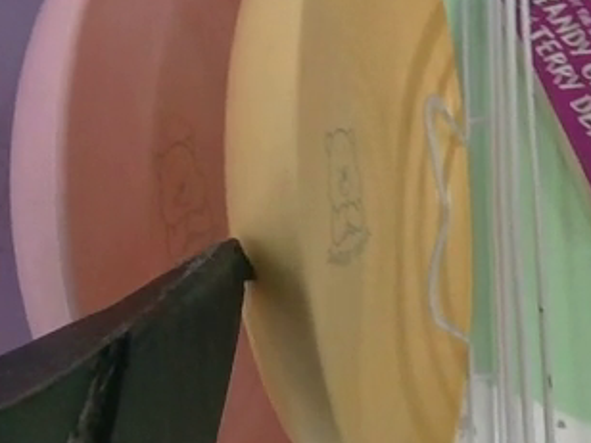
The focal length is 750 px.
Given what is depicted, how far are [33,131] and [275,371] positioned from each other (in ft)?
0.232

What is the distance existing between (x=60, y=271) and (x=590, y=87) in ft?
0.781

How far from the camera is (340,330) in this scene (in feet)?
0.581

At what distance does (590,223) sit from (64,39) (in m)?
0.237

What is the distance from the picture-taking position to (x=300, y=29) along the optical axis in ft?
0.500

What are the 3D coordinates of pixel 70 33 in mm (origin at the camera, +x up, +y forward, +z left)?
(41, 169, 48)

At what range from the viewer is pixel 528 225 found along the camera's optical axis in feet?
1.081

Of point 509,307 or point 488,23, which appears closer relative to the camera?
point 509,307

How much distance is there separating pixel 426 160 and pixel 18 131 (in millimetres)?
135

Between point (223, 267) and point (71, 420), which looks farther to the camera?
point (223, 267)

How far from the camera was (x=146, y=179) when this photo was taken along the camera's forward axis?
0.694ft

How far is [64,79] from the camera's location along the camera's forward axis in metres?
0.166

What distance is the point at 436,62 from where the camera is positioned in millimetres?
265

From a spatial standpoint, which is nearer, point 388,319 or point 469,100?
point 388,319

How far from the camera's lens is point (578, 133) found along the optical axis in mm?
306

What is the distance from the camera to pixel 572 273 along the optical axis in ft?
1.041

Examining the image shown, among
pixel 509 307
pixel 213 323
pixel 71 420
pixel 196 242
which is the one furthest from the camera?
pixel 509 307

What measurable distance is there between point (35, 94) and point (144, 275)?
0.193 feet

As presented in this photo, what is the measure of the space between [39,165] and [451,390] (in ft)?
0.512

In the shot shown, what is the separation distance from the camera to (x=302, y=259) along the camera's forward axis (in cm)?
15.4

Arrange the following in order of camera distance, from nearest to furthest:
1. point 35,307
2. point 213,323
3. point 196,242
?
point 213,323 → point 35,307 → point 196,242

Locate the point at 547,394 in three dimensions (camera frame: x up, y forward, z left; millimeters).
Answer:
(-73, 309, -106)

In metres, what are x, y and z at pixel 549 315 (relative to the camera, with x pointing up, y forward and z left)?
(-0.041, 0.317, -0.110)
